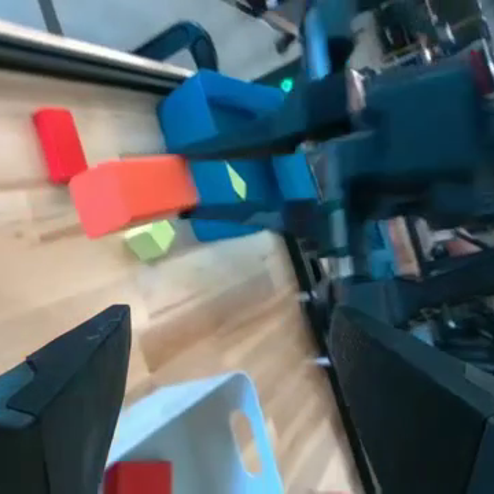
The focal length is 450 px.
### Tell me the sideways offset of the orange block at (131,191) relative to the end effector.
43 mm left or so.

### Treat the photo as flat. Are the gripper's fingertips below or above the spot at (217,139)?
In the photo, the gripper's fingertips are below the spot at (217,139).

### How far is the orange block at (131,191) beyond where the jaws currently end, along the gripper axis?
Still 114 mm.

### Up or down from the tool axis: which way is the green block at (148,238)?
You'd move down.

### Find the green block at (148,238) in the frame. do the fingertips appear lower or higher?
In the frame, the fingertips appear lower than the green block at (148,238).

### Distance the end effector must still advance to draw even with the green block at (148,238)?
Looks like 289 mm.

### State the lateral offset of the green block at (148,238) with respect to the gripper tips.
Estimate: 57 mm left.

